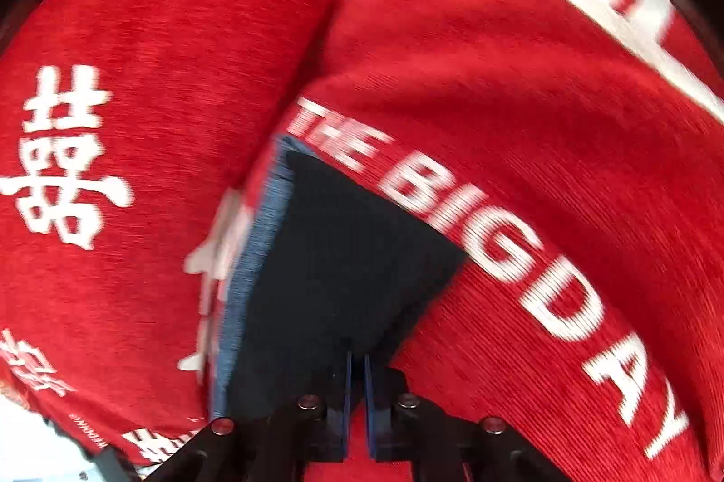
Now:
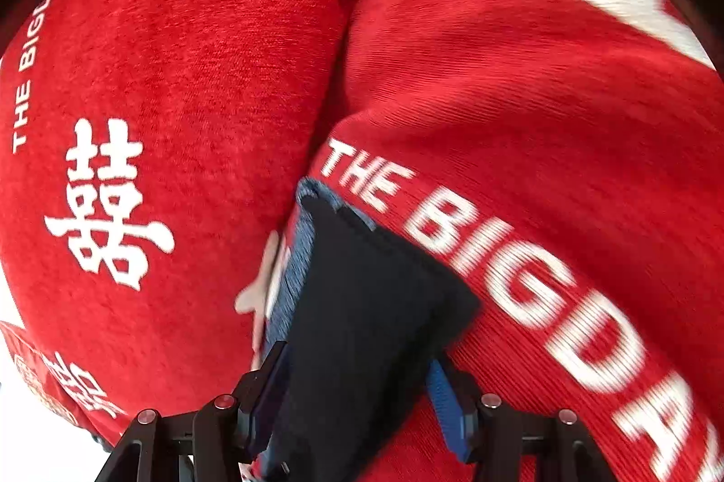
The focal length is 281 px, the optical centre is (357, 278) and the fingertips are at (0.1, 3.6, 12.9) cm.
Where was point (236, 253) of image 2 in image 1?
[193, 210]
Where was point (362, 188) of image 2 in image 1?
[335, 148]
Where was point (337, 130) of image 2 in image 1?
[311, 91]
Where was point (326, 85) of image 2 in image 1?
[306, 47]
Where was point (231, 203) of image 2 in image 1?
[194, 157]
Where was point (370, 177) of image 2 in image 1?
[343, 137]
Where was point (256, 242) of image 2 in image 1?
[214, 199]
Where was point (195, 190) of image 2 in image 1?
[158, 142]
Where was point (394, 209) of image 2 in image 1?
[369, 169]
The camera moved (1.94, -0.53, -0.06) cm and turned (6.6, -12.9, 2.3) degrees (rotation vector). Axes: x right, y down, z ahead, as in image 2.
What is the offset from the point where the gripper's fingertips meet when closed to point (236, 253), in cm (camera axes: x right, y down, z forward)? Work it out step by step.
Same point in image 1: (193, 210)
Lens distortion: too large to triangulate
Depth ≈ 26.4 cm
Right of the camera ≈ -12.3 cm
Down from the camera ≈ -2.5 cm
From the fingertips = (right, down, depth) − fingertips = (-12.3, -2.5, 26.4) − (0.1, 3.6, 12.9) = (-12.4, -6.1, 13.5) cm
Would the fingertips close on that exact spot? no
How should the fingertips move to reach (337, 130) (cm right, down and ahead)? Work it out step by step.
Same point in image 1: (311, 91)
Lens distortion: too large to triangulate
Depth ≈ 18.6 cm
Right of the camera ≈ -1.5 cm
Down from the camera ≈ -10.9 cm
From the fingertips = (right, down, depth) − fingertips = (-1.5, -10.9, 18.6) − (0.1, 3.6, 12.9) = (-1.6, -14.5, 5.7) cm
Would the fingertips close on that exact spot? no
